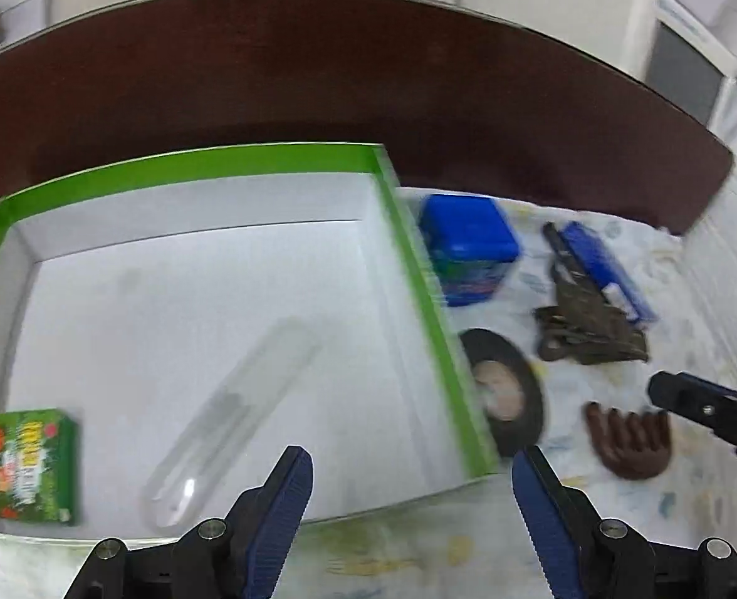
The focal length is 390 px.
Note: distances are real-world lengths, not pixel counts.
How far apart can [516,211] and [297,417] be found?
245 millimetres

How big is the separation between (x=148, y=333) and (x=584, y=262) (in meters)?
0.332

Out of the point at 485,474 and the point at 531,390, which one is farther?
the point at 531,390

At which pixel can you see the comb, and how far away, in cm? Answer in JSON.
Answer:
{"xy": [631, 445], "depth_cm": 20.2}

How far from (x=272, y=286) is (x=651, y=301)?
0.352 m

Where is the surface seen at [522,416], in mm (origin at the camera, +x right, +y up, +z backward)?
(85, -64, -193)

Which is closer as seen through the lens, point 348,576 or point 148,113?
point 348,576

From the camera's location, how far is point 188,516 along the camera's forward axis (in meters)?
0.152

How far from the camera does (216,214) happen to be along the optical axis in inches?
9.68

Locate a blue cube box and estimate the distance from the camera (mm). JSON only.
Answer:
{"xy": [468, 247], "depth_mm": 215}

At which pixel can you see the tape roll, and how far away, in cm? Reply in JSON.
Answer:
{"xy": [506, 391], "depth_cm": 20.6}

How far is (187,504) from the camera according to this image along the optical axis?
156 mm

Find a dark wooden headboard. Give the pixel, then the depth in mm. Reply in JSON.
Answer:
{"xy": [305, 88], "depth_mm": 207}

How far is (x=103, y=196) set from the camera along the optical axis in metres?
0.202

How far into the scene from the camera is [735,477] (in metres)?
0.206

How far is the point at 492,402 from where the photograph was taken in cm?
19.6

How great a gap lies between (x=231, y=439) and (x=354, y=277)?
0.129 meters

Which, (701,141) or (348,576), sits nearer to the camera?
(348,576)

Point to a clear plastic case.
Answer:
(230, 420)

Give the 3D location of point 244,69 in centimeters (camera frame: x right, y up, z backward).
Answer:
(-7.4, 13.4, -18.7)

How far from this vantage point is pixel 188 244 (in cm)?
25.0

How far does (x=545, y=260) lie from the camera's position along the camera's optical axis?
1.016 ft

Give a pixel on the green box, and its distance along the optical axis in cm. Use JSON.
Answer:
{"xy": [412, 276], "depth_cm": 19.5}
